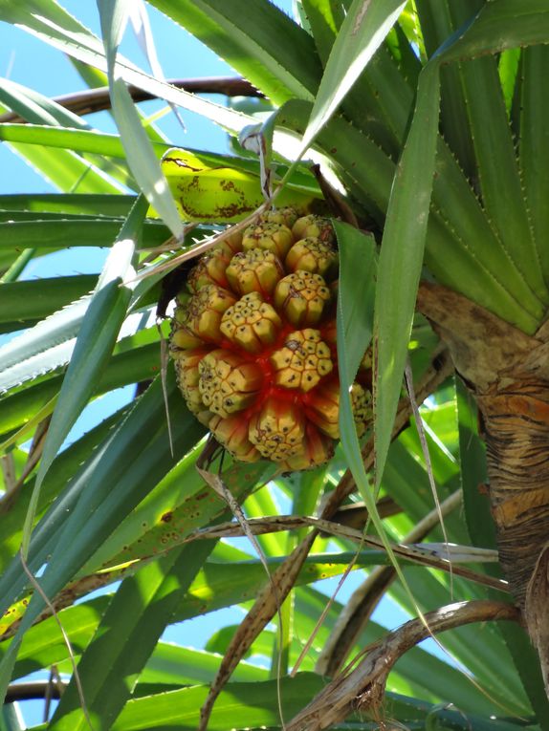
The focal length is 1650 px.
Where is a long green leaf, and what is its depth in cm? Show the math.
Location: (403, 259)
Edges: (377, 485), (428, 70)
Size in pixels = sqrt((428 - 377)^2 + (485 - 70)^2) = 418 px
Actual size ≈ 31.0 cm
Depth = focal length * actual size / size in pixels = 1650 * 31.0 / 418 = 122.4 cm
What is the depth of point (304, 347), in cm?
136.9
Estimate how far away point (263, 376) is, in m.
1.385
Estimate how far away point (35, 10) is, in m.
1.424
